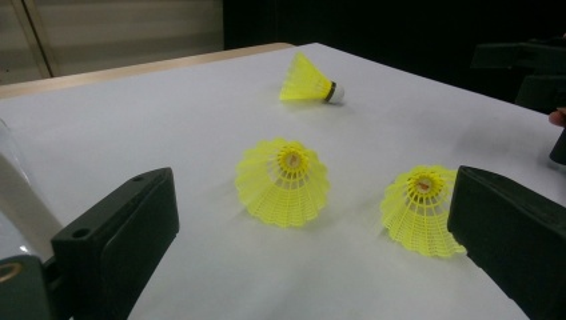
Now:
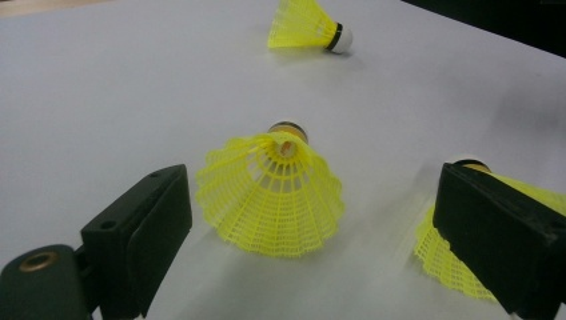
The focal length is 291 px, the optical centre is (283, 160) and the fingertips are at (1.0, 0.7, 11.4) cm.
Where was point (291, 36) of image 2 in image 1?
[297, 91]
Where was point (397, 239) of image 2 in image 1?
[373, 220]
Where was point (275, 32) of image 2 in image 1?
[285, 89]
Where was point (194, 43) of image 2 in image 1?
[224, 97]
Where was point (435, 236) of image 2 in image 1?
[400, 217]
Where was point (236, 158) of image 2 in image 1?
[260, 161]
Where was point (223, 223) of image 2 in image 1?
[250, 205]
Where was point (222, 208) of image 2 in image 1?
[251, 195]
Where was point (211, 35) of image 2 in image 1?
[237, 92]
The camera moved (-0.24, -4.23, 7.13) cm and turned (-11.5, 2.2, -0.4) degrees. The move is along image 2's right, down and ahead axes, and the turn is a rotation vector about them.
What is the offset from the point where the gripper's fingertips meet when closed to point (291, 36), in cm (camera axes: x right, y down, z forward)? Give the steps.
Same point in image 1: (297, 91)
Lens distortion: small, but the shift is too small to rely on once the turn is undone
Estimated depth ~ 27.8 cm
Right of the camera = (x - centre x) * depth / focal length = (291 - 283) * 27.8 / 291 = 0.8 cm
Down from the camera = (y - centre y) * depth / focal length = (36 - 160) * 27.8 / 291 = -11.8 cm
Offset = (right, down, depth) - fingertips = (0.8, -11.8, 27.8) - (1.0, 0.7, 11.4) = (-0.2, -12.5, 16.4) cm
If I closed now, would that point be between the fingertips? no
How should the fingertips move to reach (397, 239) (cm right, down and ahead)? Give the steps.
Same point in image 1: (373, 220)
Lens distortion: small
With the camera's turn undone = (373, 220) rotated by (11.5, -2.2, 0.4) degrees = (359, 161)
Shift in y = 161 - 239 = -78 px
Pixels from centre = 161 - 160 = 1 px
Depth = (focal length * move down - pixels from centre * move ahead) / shift = (291 * (-4.23) - 1 * 7.13) / (-78) = (-1230.93 - 7.13) / (-78) = -1238.06 / (-78) = 15.9 cm
Right of the camera = (x - centre x) * depth / focal length = (397 - 283) * 15.9 / 291 = 6.2 cm
Down from the camera = (y - centre y) * depth / focal length = (239 - 160) * 15.9 / 291 = 4.3 cm
Offset = (right, down, depth) - fingertips = (6.2, 4.3, 15.9) - (1.0, 0.7, 11.4) = (5.2, 3.6, 4.5) cm
If I closed now, would that point be between the fingertips? no
